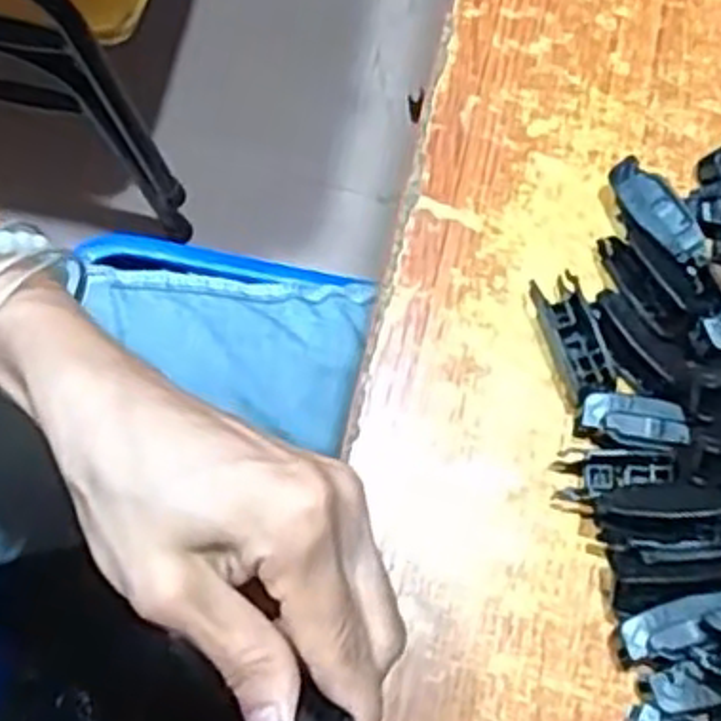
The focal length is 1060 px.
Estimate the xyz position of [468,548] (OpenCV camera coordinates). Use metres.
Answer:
(0.038, 0.065, 0.377)

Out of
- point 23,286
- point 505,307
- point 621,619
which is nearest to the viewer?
point 23,286

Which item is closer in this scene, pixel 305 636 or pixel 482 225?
pixel 305 636

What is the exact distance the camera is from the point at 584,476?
1.253ft

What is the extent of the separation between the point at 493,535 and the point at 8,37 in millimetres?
533

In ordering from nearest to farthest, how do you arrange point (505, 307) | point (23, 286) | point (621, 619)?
point (23, 286) → point (621, 619) → point (505, 307)

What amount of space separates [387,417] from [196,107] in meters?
0.757

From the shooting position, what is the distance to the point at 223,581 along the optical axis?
28.2cm

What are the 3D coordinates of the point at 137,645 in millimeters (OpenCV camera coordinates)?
(-156, 198, 756)

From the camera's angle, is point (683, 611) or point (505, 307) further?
point (505, 307)

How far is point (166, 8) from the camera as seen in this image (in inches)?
43.99

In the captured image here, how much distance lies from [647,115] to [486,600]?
0.206m

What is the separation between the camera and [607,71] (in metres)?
0.435

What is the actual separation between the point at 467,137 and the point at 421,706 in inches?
8.39

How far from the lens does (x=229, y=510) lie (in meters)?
0.271

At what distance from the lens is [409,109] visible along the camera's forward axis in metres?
1.086

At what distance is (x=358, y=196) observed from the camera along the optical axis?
1.051 meters

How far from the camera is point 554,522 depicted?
0.383m

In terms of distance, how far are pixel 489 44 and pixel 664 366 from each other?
151mm

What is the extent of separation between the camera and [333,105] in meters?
1.074

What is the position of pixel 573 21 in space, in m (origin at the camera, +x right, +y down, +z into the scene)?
(0.090, -0.142, 0.439)

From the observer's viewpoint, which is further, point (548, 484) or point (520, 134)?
point (520, 134)

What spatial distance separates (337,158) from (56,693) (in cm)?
56.6
